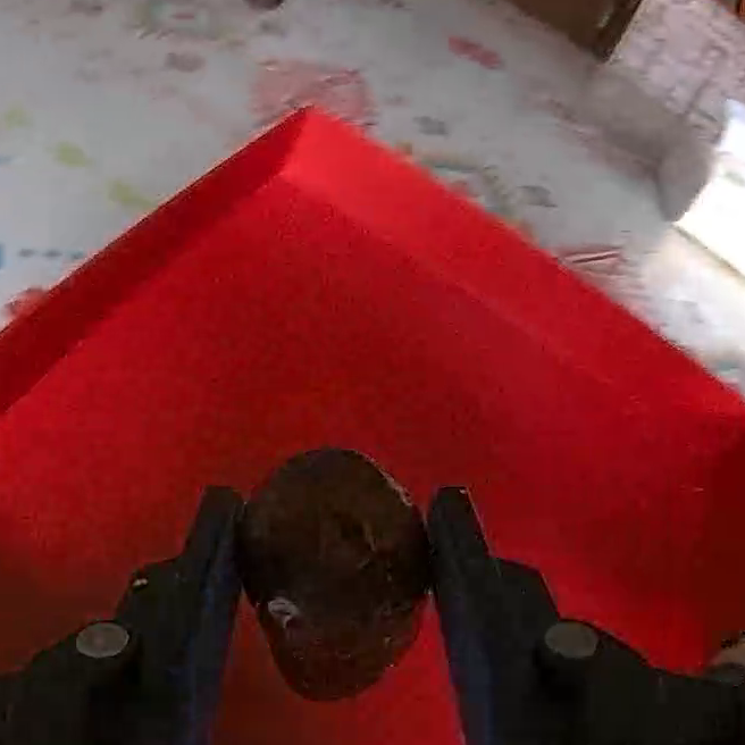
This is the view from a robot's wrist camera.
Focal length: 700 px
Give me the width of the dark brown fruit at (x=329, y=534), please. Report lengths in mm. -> 31 mm
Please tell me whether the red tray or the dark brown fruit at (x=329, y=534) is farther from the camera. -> the red tray
